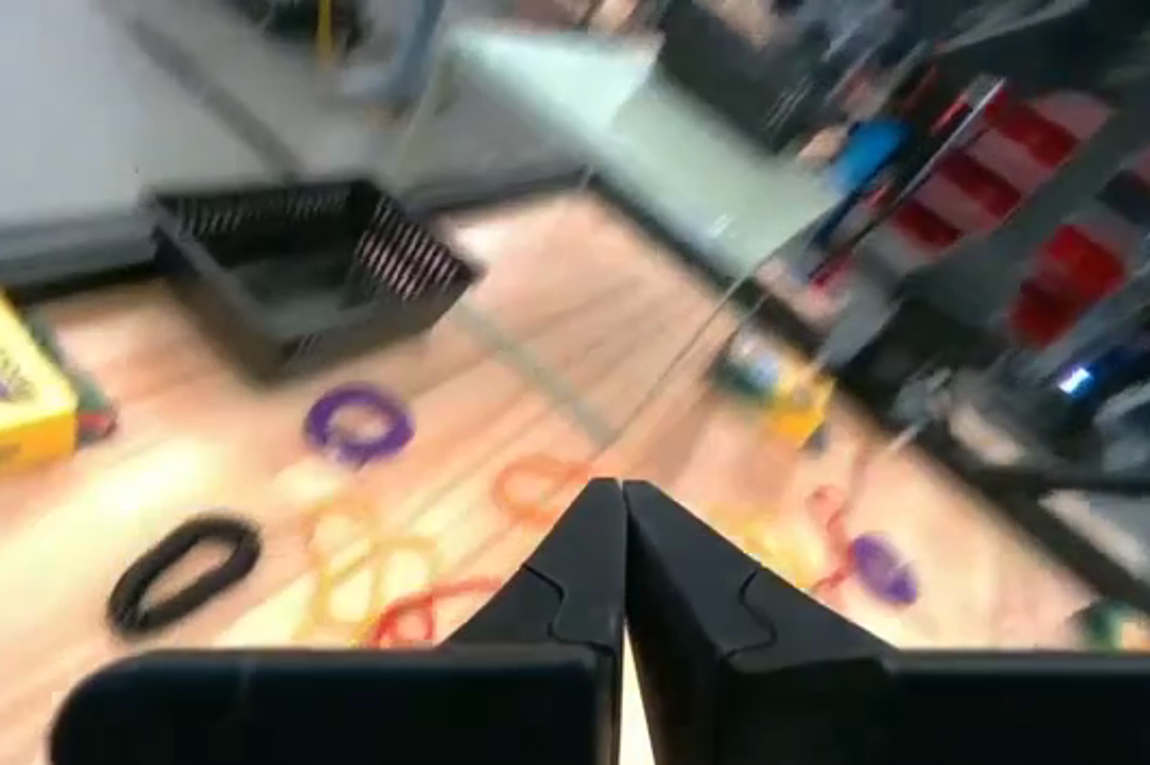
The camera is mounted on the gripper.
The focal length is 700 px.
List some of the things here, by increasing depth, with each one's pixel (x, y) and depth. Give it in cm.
black oval ring: [126, 614]; 24.4 cm
red rubber band: [385, 632]; 29.1 cm
purple ring: [321, 431]; 34.8 cm
orange rubber band: [558, 472]; 41.4 cm
black plastic basket: [292, 279]; 42.3 cm
purple object: [876, 562]; 50.7 cm
red rubber band: [828, 506]; 53.1 cm

